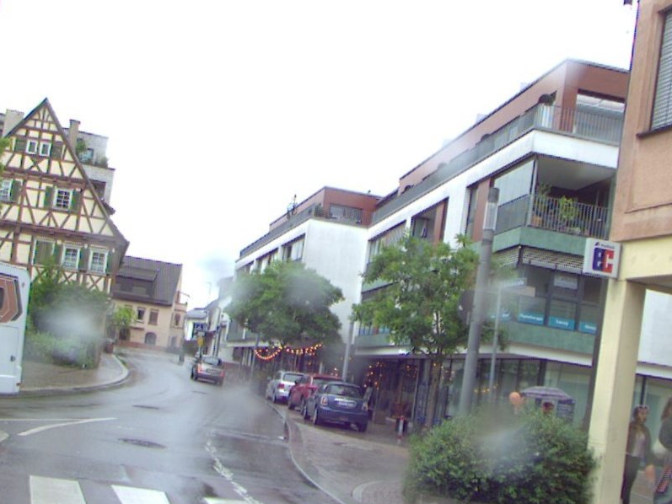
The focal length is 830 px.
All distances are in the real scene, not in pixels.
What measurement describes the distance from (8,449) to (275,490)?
346cm

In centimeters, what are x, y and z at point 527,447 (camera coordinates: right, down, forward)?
(241, 240, 1056)

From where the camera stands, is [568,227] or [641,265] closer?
[641,265]

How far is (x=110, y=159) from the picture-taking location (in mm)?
73232

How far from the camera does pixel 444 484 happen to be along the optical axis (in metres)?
10.6

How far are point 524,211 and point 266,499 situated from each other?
19460 millimetres

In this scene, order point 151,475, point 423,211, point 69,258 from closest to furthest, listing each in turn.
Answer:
point 151,475 → point 423,211 → point 69,258

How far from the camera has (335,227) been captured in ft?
154

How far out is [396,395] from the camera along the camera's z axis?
42265 millimetres

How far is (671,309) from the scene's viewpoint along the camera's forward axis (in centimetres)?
2780

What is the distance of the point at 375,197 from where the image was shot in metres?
53.1

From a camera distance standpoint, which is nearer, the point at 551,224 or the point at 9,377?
the point at 9,377

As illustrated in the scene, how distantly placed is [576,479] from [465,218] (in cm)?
2246

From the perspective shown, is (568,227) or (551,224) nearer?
(551,224)

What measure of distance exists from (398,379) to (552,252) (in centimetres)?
1686

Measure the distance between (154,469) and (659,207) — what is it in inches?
278

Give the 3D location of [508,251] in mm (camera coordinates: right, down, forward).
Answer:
(5566, 42, 27934)

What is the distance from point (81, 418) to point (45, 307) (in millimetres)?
25604

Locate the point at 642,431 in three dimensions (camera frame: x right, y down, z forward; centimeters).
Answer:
(447, 255, 1235)

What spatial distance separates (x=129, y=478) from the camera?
930 centimetres

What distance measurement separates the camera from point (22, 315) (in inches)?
604

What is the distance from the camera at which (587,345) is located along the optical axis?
88.5ft

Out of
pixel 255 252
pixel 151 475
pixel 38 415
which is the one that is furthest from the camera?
pixel 255 252
